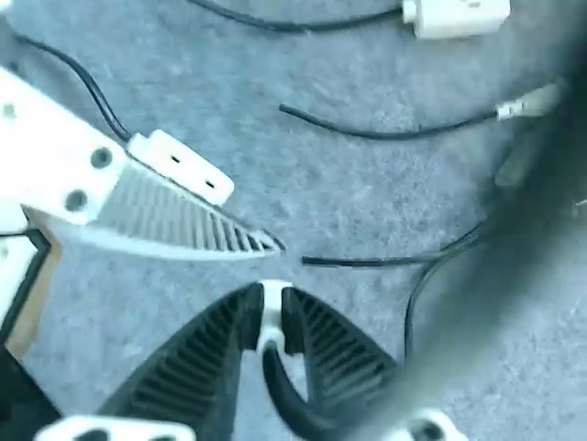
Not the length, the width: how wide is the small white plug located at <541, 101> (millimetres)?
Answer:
Roughly 15 millimetres.
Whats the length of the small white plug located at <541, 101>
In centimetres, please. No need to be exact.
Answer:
Roughly 5 centimetres.
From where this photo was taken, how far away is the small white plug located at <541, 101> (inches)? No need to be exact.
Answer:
Roughly 10 inches.
